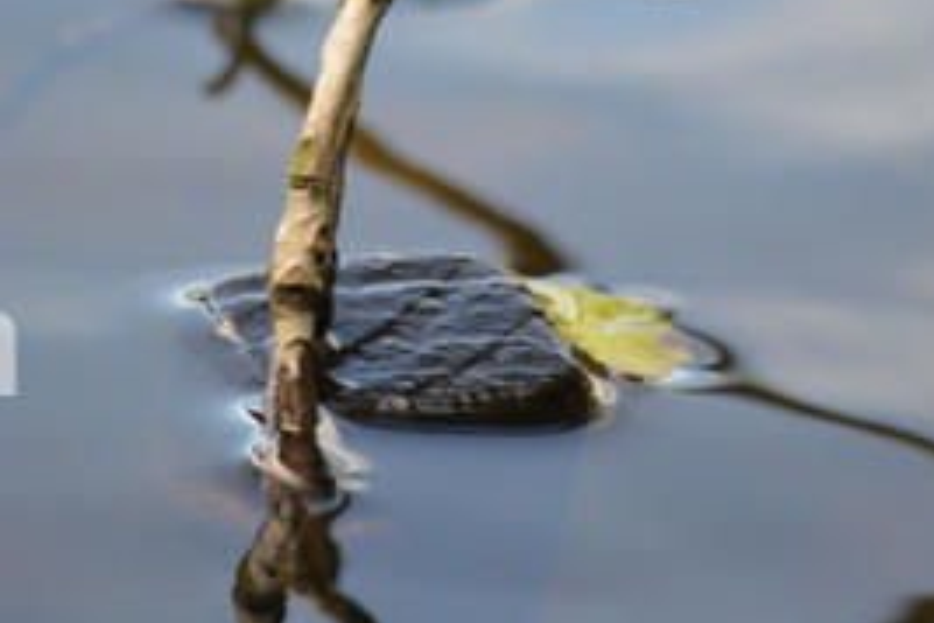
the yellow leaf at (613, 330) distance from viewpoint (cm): 47.1
